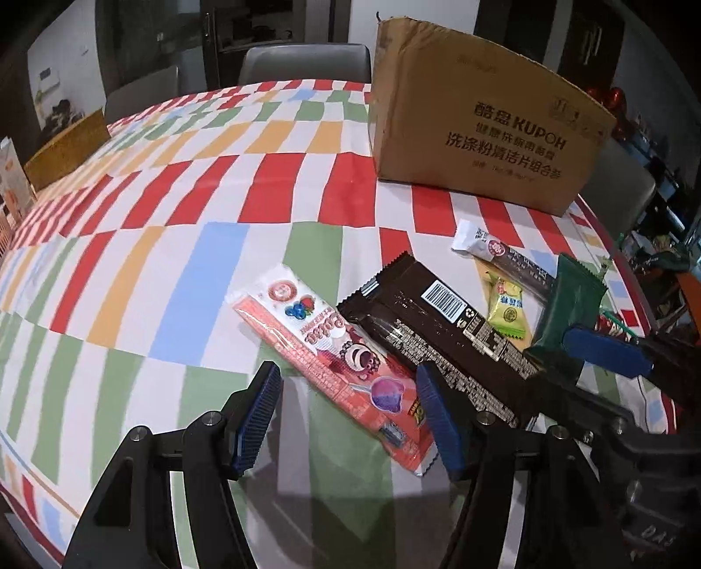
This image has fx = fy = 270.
Query: Where along the depth axis is the pink lollipop packet at (333, 355), counting from the camera? A rough figure will do.
Result: About 0.12 m.
Query: Checking: how far is the spot at (245, 265) from my camera right now? A rough figure will do.
Result: About 0.17 m.
Query: Could you estimate how far the spot at (350, 95) is from the camera? A rough figure will do.
Result: About 0.41 m.
Query: Which is further into the scene, the spot at (368, 299) or the spot at (352, 211)?
Result: The spot at (352, 211).
Query: Looking at this photo, what's the depth of the spot at (238, 334)? A rough figure will do.
Result: About 0.14 m.
Query: So how far is the spot at (350, 95) from the pink lollipop packet at (333, 355)? A rough figure will do.
Result: About 0.50 m.
Query: How far is the spot at (430, 153) from me, looking through this camera? A rough figure will do.
Result: About 0.20 m.
Query: what depth is the spot at (269, 395) at
A rough figure will do.
Result: About 0.10 m.
